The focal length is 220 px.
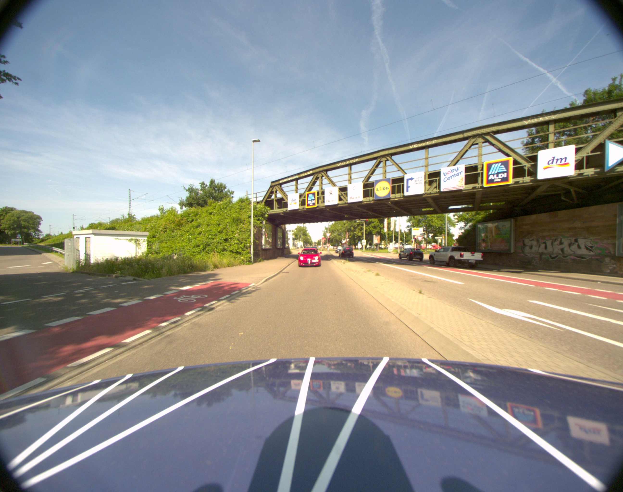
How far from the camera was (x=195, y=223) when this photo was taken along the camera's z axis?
23505mm

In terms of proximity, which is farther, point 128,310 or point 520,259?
point 520,259

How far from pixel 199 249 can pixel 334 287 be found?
12267 mm

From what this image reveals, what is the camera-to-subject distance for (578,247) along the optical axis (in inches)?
538

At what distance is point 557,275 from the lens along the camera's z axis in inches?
542

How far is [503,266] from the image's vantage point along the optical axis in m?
18.9

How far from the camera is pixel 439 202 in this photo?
18.2 meters

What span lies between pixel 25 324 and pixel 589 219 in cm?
2435

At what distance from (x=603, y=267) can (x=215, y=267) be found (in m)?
22.4

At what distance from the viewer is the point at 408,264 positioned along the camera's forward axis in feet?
73.6

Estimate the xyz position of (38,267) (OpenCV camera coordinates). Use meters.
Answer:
(-19.93, 1.42, 15.87)

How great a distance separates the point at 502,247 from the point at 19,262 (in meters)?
40.8

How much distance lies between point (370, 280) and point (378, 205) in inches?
468

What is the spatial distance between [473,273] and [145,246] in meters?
23.9

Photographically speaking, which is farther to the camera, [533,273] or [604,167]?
[533,273]

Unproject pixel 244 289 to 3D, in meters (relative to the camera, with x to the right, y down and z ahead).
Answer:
(-2.74, 1.63, 8.72)

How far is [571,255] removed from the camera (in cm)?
1401

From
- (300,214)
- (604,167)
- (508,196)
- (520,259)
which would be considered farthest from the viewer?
(300,214)

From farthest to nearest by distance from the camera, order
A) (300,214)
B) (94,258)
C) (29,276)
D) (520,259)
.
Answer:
(300,214), (520,259), (94,258), (29,276)

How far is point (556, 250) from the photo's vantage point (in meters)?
14.8

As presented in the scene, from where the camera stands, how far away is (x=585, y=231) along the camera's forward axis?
13.3 metres

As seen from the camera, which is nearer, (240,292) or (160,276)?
(240,292)

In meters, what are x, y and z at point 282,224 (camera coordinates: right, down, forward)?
(-4.94, -3.86, 35.37)
